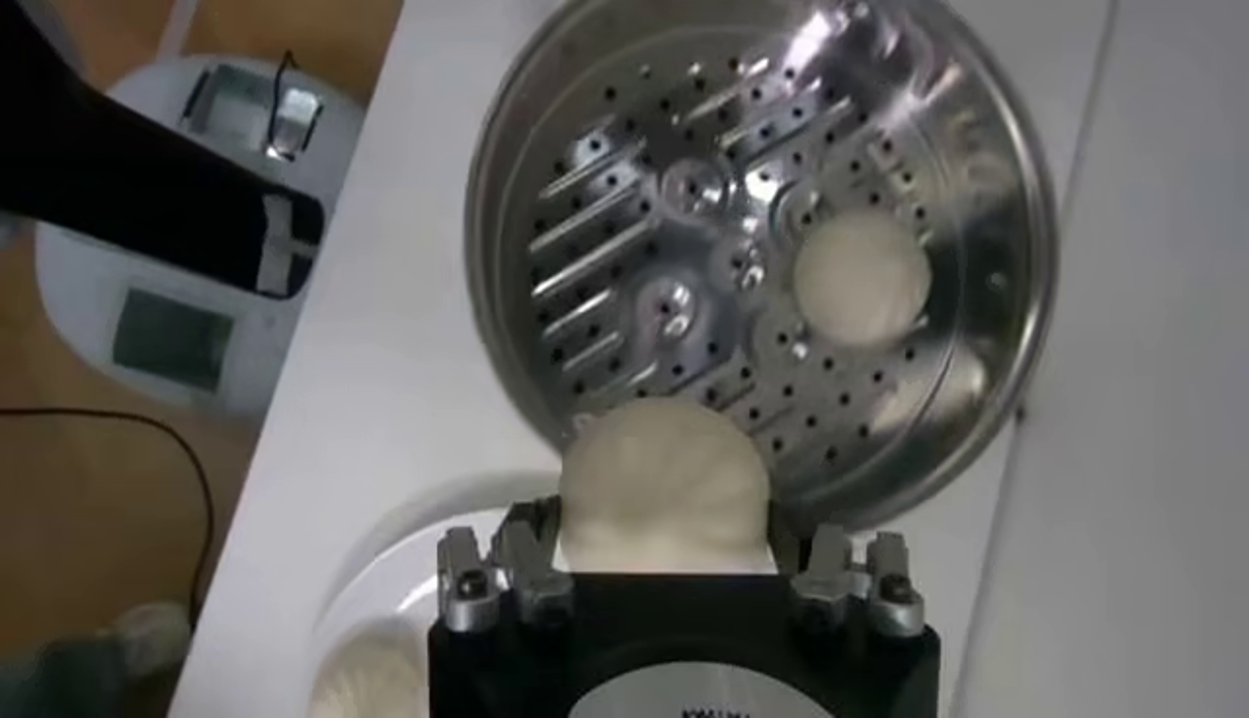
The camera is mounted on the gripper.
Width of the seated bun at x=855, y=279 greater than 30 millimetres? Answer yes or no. yes
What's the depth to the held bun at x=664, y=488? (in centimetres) Its depth is about 21.7 centimetres.
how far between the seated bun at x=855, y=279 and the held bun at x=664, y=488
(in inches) roughly 7.6 inches
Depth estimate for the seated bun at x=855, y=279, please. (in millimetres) That's 350 millimetres.
